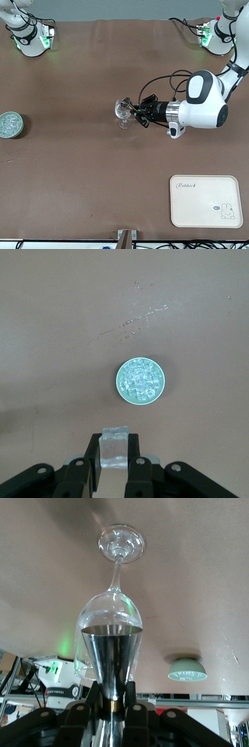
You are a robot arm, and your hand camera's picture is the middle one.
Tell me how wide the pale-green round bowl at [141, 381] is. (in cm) 13.5
